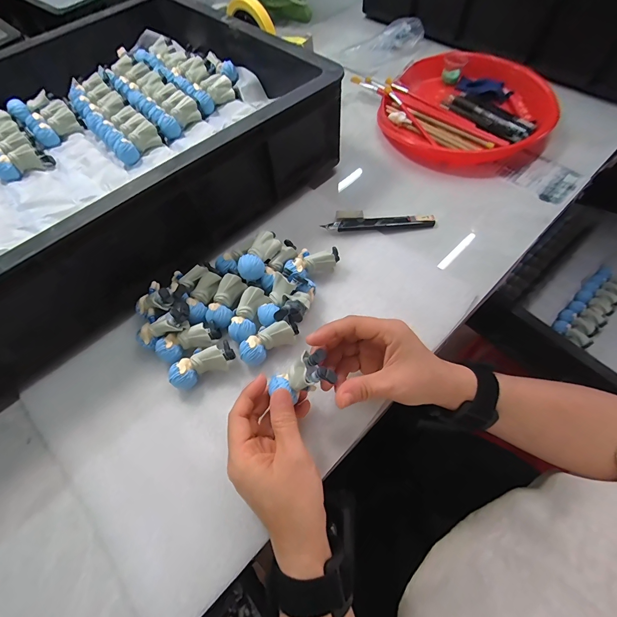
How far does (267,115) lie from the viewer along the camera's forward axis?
32.2cm

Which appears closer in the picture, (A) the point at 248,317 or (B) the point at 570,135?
(A) the point at 248,317

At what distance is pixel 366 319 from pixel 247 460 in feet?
0.46

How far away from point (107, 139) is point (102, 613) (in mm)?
478

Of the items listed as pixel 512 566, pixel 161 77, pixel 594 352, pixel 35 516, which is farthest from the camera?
pixel 594 352

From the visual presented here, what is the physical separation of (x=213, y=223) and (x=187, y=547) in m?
0.34

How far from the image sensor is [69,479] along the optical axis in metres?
0.28

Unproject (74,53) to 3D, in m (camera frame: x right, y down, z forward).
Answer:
(-0.349, -0.381, 0.477)

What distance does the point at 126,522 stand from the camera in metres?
0.27

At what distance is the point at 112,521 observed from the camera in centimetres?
26.8

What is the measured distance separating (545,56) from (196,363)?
0.74 meters

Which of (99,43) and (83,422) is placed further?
(99,43)

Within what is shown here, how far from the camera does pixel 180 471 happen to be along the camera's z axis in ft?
0.93

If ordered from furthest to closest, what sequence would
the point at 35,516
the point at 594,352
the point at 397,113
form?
the point at 594,352
the point at 397,113
the point at 35,516

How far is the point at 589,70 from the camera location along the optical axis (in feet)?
1.74

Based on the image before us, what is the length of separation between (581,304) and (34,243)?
2.647 ft

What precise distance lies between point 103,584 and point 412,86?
0.72 meters

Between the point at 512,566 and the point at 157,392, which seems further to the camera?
the point at 157,392

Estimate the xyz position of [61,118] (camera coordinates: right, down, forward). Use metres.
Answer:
(-0.322, -0.248, 0.417)

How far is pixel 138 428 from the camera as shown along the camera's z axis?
0.30 metres

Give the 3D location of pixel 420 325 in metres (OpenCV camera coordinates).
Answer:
(0.119, 0.018, 0.341)

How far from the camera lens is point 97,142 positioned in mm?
426

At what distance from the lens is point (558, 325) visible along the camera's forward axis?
58.5 centimetres
